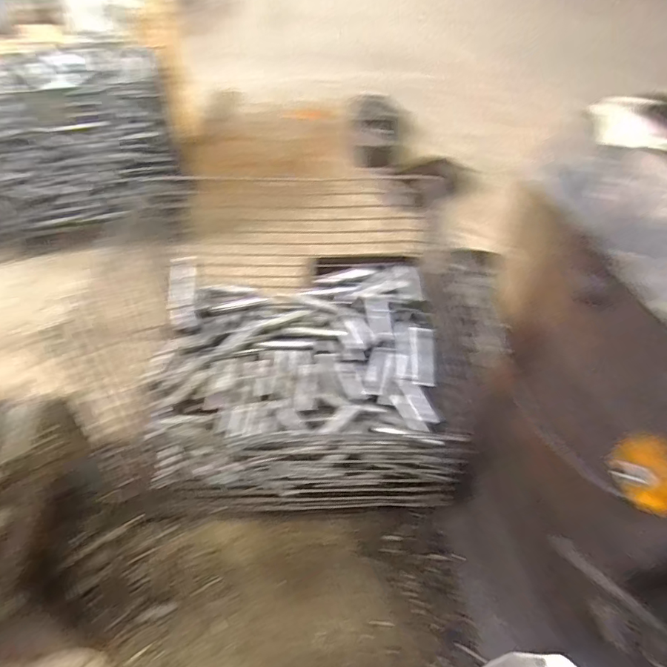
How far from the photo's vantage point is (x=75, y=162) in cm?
215.4

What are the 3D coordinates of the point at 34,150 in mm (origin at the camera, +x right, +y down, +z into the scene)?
(-1386, -850, 2104)

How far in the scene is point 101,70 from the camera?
198.1 cm

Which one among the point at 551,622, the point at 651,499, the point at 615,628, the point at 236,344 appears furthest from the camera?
the point at 236,344

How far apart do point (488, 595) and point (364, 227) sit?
1.295 m

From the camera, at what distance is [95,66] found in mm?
1982

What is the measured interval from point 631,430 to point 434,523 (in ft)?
2.432

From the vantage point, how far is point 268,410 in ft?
4.997

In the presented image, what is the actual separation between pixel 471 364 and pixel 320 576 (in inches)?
30.57

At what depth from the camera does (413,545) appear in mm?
1337

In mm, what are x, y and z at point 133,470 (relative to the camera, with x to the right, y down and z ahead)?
(-574, 394, 1299)

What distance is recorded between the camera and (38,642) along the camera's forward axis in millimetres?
1114

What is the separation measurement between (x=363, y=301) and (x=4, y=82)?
73.97 inches

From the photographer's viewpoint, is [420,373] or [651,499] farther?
[420,373]

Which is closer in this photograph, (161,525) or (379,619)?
(379,619)

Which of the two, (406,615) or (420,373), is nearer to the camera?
(406,615)

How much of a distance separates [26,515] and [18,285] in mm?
1582

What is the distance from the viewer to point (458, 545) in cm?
126.7

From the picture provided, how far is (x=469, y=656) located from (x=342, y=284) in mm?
1149

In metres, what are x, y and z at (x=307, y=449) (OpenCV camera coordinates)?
(-0.075, 0.339, 1.327)

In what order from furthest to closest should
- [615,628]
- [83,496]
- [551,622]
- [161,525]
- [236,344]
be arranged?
[236,344]
[161,525]
[83,496]
[551,622]
[615,628]

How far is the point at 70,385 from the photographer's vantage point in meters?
1.114

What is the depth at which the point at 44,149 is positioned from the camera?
2.112m
